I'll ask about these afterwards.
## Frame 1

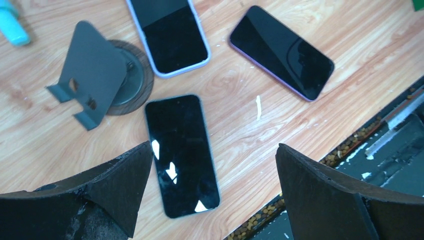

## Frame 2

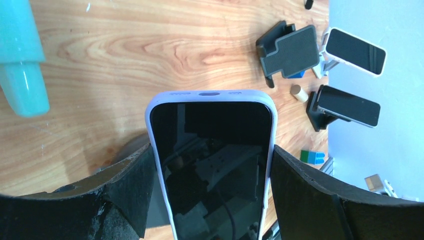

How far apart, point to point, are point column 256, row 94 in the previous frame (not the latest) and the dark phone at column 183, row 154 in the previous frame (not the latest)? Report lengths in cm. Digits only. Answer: 12.6
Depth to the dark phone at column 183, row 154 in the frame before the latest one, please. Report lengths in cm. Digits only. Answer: 26.6
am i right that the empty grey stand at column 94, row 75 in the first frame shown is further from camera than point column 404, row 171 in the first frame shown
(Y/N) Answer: N
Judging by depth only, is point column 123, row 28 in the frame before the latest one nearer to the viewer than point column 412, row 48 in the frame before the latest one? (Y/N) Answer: Y
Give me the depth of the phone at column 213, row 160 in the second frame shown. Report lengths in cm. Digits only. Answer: 13.8
